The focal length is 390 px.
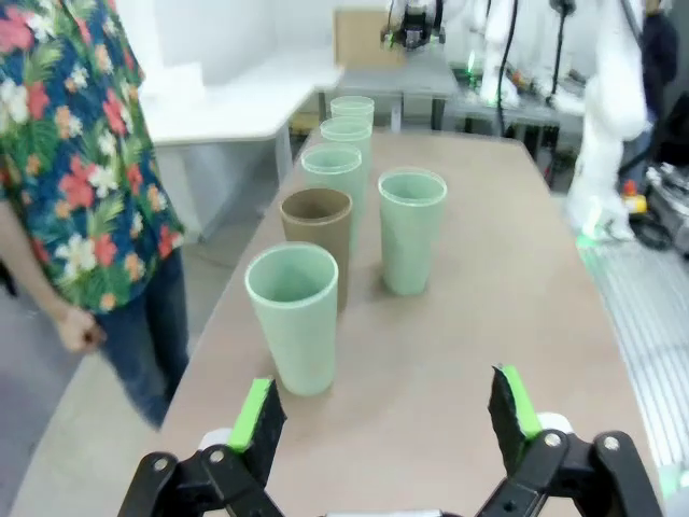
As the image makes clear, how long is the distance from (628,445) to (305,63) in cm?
276.8

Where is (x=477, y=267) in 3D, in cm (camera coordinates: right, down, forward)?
(21.4, 0.4, 61.1)

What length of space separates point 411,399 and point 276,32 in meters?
3.494

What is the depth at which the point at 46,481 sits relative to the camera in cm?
106.4

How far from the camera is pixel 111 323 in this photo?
691mm

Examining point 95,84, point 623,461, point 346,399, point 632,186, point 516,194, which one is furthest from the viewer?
point 632,186

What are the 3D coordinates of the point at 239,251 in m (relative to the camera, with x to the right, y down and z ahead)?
(-0.607, -0.077, 2.181)

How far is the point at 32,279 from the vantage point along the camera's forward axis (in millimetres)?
521

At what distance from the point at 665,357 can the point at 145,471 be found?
87.9 centimetres

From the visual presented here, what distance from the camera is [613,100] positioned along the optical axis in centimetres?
68.3

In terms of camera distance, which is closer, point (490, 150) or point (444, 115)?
point (490, 150)

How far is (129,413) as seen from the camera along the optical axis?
1.375m

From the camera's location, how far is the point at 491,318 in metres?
0.528

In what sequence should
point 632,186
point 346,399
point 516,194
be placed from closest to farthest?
point 346,399 → point 516,194 → point 632,186

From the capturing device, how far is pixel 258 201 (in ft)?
8.461

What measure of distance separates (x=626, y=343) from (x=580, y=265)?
0.214 meters

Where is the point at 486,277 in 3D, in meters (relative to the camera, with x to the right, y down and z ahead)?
(0.223, 0.020, 0.593)

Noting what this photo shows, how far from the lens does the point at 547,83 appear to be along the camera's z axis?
2.135 meters

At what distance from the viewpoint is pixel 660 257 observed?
0.837 m

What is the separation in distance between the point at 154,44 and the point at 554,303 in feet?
6.479

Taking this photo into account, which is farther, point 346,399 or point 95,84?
point 95,84

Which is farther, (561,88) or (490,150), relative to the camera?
(561,88)

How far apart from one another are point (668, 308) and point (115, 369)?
1.312 meters
